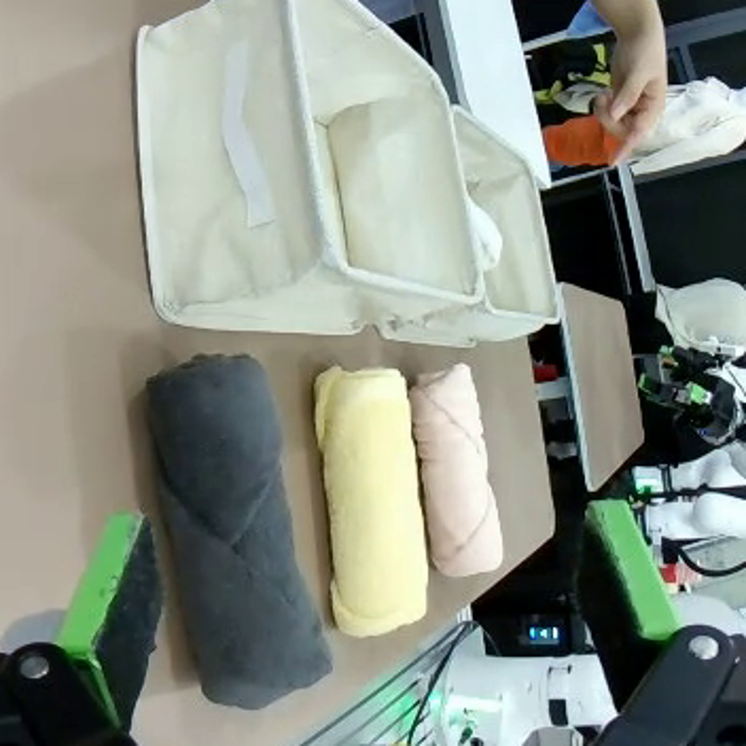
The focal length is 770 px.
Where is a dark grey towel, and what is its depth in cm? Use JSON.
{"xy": [255, 628], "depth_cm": 40.8}
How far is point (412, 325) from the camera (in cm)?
77.0
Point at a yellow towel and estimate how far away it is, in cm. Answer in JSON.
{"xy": [363, 416], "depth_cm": 59.5}
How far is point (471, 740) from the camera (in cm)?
100.0
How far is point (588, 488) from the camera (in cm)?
205.0
